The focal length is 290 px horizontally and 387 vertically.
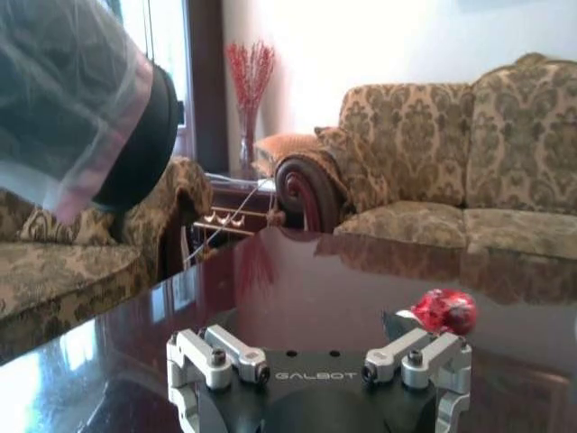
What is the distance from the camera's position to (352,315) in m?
0.480

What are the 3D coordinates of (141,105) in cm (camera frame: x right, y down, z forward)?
(-20.7, -12.0, 40.2)

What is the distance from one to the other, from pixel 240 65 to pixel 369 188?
140.5cm

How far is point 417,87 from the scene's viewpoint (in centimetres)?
168.8

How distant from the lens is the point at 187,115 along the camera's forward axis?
2.334 m

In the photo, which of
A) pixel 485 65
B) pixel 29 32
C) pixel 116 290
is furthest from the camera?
pixel 485 65

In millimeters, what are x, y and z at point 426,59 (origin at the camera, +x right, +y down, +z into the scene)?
(877, -787, 1887)

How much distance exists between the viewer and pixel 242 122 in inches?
92.90

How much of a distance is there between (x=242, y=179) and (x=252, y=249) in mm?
1220

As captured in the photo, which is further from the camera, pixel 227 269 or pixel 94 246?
pixel 94 246

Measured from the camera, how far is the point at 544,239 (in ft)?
3.294

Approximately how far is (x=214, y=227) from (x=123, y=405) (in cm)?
154.1

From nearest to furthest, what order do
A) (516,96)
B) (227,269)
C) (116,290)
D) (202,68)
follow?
(227,269) → (116,290) → (516,96) → (202,68)

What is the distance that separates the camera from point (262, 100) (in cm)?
248.8

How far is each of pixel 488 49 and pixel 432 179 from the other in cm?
71.4

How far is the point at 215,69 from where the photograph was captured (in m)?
2.497

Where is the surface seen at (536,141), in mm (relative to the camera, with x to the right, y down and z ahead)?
(1213, -296, 1438)

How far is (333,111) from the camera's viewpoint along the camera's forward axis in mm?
2212

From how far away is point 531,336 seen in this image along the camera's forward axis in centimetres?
42.6

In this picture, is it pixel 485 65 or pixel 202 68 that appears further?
pixel 202 68

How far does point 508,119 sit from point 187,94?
7.004ft

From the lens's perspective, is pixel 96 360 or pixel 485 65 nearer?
pixel 96 360

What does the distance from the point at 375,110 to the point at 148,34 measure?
76.15 inches
